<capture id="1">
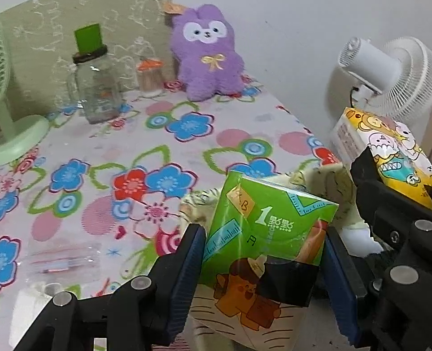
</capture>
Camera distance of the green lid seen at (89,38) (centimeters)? 41.6 cm.
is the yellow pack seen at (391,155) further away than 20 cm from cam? No.
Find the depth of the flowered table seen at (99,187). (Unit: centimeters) 36.3 cm.
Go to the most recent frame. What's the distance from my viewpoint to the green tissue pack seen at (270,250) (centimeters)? 10.8 cm.
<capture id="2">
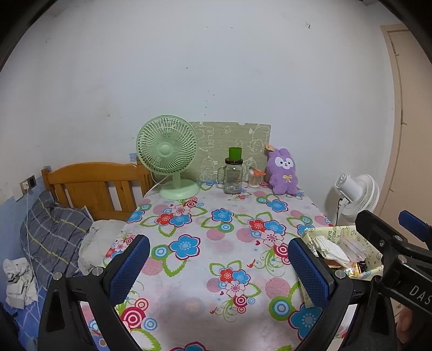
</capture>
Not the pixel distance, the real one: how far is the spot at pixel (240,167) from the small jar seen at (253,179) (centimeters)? 11.2 cm.
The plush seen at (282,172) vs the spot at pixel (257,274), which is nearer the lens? The spot at pixel (257,274).
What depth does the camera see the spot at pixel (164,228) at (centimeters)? 47.1 cm.
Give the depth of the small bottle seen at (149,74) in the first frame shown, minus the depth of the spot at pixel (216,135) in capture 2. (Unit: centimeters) -18.6 cm.
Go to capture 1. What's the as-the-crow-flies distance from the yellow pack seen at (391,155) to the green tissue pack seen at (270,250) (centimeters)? 6.9 cm.
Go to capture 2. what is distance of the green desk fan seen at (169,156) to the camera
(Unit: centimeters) 52.0 cm.
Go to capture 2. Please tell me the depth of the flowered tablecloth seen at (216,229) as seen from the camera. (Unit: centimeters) 47.6 cm.
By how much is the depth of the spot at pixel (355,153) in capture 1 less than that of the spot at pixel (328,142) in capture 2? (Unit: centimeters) 61.0 cm.
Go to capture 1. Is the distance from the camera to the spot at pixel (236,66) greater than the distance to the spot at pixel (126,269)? Yes.
